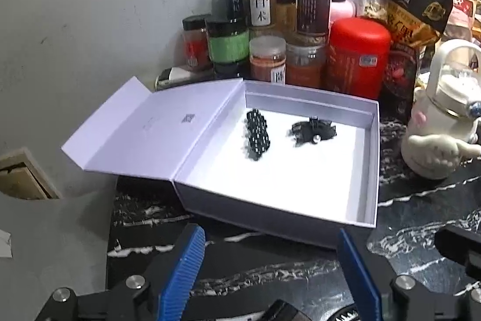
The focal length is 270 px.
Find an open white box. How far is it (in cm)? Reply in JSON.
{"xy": [362, 178], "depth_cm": 35.6}
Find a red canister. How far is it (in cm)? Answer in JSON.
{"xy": [357, 57], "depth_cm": 37.6}
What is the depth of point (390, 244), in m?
0.288
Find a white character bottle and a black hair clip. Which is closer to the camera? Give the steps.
White character bottle: at (447, 121), depth ≈ 27.6 cm
Black hair clip: at (313, 133), depth ≈ 39.5 cm
Compare the depths: 27.6 < 39.5
Closer to the camera: white character bottle
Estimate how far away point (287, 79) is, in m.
0.456
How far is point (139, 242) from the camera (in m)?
0.294
